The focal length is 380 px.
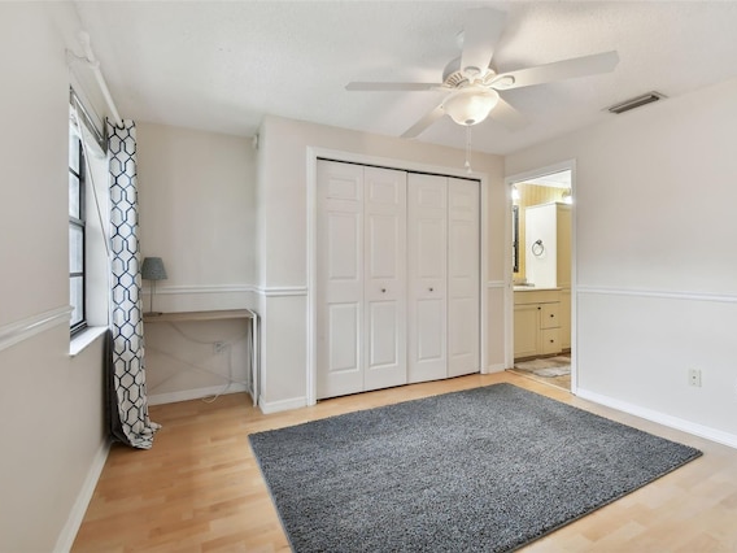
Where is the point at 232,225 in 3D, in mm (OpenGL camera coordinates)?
(-1229, 466, -3483)

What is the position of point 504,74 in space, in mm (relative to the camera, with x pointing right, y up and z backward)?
(641, 950, -1762)

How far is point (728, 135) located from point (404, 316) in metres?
2.67

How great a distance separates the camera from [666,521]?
5.48 ft

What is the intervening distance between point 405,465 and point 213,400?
1939 mm

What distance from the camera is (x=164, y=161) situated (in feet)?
10.6

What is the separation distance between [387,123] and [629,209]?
2.06 meters

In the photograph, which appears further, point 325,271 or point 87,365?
point 325,271

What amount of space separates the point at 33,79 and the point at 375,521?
221 cm

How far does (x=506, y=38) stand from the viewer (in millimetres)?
1919

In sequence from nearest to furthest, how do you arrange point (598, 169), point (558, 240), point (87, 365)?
point (87, 365) < point (598, 169) < point (558, 240)

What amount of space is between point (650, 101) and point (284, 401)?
11.6ft

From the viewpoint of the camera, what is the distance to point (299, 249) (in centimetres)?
313

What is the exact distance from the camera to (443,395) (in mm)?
3345

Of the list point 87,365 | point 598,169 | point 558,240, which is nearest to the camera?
point 87,365

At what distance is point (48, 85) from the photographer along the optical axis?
153 centimetres

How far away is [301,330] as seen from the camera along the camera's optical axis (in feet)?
10.4

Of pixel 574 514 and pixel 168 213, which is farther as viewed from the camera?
pixel 168 213

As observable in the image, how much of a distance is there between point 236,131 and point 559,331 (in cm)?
438

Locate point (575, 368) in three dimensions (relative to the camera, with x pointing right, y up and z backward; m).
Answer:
(1.86, -0.82, -3.33)

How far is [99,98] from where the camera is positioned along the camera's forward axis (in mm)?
2487

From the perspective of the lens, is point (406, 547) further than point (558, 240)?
No

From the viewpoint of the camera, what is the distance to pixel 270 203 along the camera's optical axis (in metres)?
3.02
